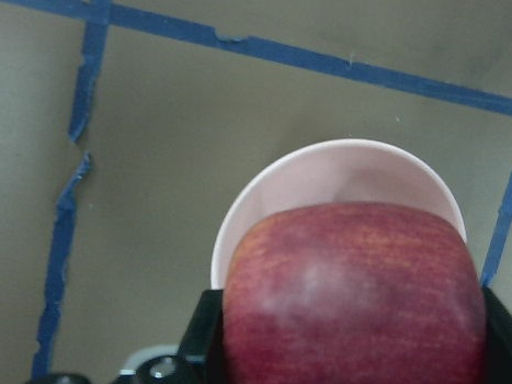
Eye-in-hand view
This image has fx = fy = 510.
Looking through the wrist camera, the vertical separation between the gripper's forward line and the apple at 354,307 is 1.6 centimetres up.
In the gripper's forward direction, the gap from the tips to the bowl at 276,194 measures 8.9 centimetres.
To line the gripper up with the bowl at 276,194, it needs to move 2.8 centimetres to the left.
The up/down move of the end effector in its own frame that lines it up with the bowl at 276,194 is 1.9 centimetres up.
